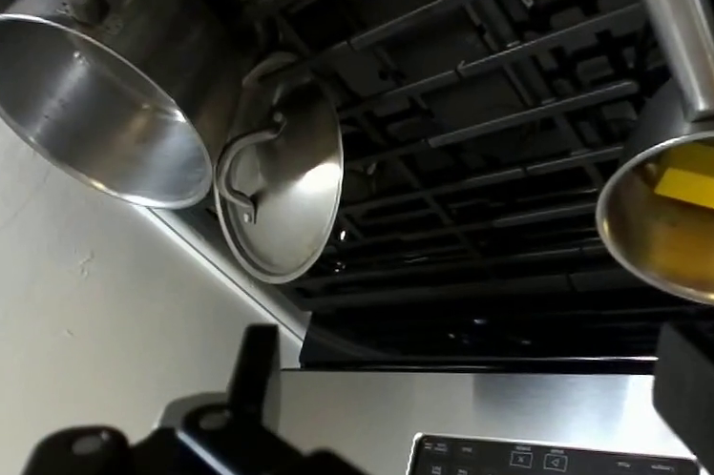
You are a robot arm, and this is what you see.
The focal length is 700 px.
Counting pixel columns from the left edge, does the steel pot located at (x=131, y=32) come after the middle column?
No.
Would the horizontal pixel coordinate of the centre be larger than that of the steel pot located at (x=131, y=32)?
Yes.
